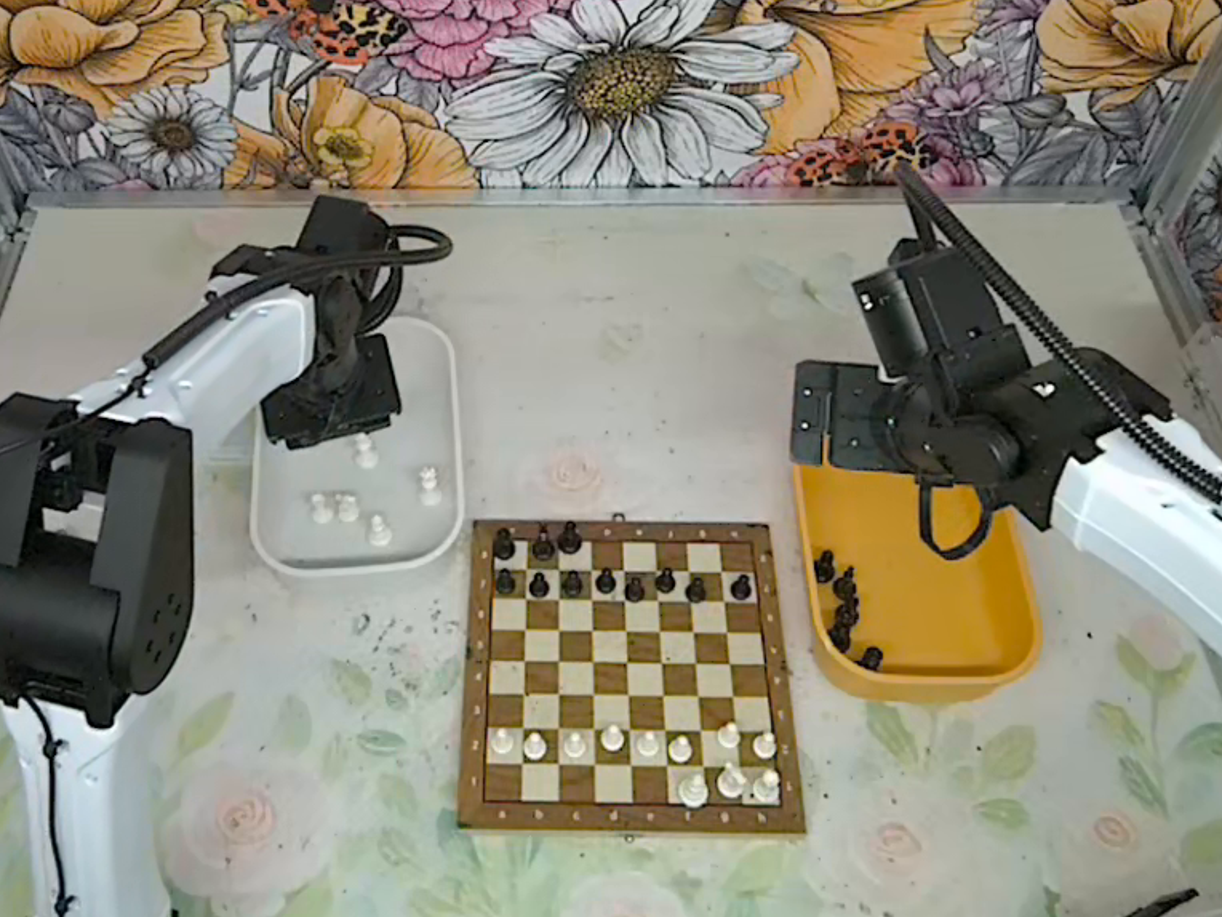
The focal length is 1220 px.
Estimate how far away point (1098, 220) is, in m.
1.266
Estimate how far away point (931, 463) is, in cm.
66.5
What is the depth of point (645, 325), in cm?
114.7
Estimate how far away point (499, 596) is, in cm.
94.4
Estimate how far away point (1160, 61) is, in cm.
117.5
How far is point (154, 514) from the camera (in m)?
0.543
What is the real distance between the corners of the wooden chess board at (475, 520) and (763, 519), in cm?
23.2
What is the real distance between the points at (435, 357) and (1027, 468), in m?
0.564
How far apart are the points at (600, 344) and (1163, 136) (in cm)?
62.8
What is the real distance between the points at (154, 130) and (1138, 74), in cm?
97.7
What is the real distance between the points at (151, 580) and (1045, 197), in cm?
107.0
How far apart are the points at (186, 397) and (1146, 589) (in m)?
0.458
